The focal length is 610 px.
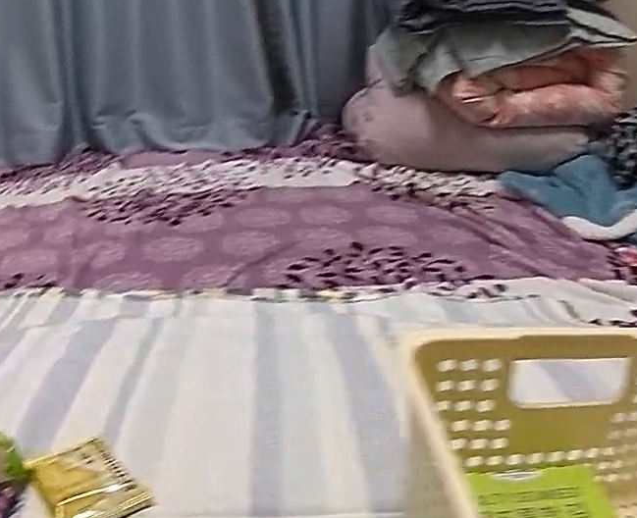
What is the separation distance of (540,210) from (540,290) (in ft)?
1.307

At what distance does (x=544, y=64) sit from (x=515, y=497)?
1258 millimetres

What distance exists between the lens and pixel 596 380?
1.495 feet

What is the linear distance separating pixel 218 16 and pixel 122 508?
1.391 meters

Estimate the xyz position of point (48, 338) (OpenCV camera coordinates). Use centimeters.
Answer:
(-24.2, 6.5, 50.3)

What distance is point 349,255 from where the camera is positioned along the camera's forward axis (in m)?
0.916

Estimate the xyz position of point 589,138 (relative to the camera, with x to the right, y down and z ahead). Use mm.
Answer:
(633, -308, 1312)

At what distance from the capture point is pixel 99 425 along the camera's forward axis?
36.7cm

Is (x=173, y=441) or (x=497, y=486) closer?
(x=497, y=486)

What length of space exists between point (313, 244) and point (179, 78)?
800mm

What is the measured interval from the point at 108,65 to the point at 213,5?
0.309 m

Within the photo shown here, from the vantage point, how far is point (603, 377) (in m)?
0.462

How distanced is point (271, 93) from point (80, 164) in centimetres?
50.4

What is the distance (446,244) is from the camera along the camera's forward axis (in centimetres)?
98.9

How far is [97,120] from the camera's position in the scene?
150.7 cm

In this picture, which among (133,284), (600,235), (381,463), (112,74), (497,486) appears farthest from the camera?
(112,74)

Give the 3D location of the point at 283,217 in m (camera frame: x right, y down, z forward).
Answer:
(-0.061, -0.074, 1.060)

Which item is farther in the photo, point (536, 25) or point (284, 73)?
point (284, 73)

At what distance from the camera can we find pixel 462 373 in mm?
272

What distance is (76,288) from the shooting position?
0.769 m

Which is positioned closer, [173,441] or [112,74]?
[173,441]

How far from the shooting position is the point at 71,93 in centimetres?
146.6

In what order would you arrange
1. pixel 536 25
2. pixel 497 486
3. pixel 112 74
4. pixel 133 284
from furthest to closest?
pixel 112 74, pixel 536 25, pixel 133 284, pixel 497 486
